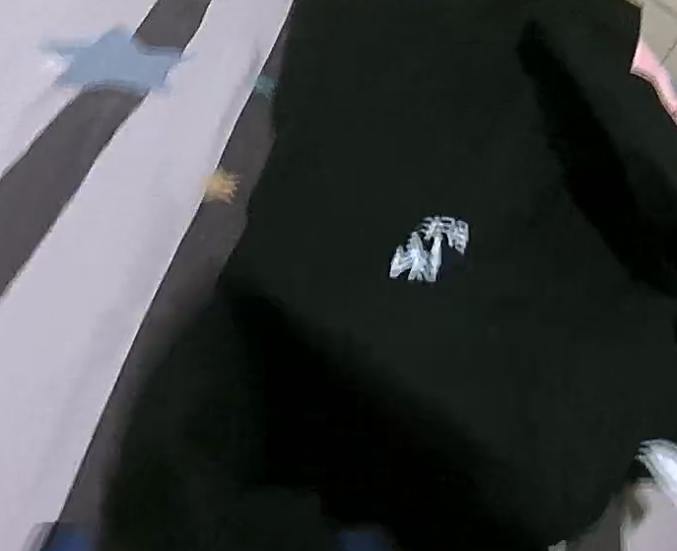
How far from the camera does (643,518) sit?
252 mm

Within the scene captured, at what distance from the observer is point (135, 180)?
0.898ft

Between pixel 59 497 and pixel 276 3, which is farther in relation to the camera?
pixel 276 3

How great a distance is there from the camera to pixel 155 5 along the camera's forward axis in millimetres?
404

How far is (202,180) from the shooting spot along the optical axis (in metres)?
0.287

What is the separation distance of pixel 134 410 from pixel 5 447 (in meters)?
0.047

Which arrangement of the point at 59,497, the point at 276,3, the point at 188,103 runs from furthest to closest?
the point at 276,3, the point at 188,103, the point at 59,497

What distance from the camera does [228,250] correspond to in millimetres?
262

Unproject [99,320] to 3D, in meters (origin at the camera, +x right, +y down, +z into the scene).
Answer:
(-0.091, 0.016, 0.217)

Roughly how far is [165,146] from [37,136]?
0.217 feet

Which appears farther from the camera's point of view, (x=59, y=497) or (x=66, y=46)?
(x=66, y=46)

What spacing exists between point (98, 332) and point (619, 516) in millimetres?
245

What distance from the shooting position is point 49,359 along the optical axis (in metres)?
0.199

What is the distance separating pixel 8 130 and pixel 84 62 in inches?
3.20

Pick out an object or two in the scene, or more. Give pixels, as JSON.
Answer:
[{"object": "white tag", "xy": [670, 468]}, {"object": "black garment", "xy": [429, 340]}]

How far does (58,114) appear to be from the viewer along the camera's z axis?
0.954 ft

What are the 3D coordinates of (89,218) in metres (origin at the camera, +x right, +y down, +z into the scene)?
(-0.108, -0.027, 0.249)

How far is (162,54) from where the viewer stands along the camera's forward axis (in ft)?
1.170
